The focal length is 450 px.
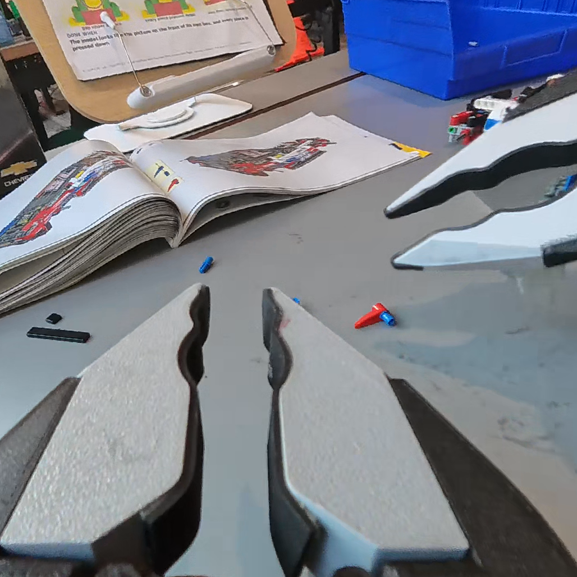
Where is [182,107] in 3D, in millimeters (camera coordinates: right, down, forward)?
(-168, -272, 711)

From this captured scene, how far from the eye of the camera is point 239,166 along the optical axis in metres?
0.451

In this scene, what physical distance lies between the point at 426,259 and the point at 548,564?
0.586 ft

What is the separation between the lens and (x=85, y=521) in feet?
0.199

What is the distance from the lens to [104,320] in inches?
11.84

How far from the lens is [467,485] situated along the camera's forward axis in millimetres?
73

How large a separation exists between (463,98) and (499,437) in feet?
1.655

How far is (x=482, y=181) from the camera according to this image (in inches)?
9.43

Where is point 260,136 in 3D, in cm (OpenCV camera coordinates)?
(-3.9, -18.0, 57.4)

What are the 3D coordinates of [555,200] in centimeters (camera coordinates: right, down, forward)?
(10.8, -3.4, 20.7)

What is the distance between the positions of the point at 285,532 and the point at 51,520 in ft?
0.120

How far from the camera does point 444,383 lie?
23.3 cm

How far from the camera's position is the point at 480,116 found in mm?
453

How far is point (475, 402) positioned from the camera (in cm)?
22.3

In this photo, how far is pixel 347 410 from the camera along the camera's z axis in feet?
0.283
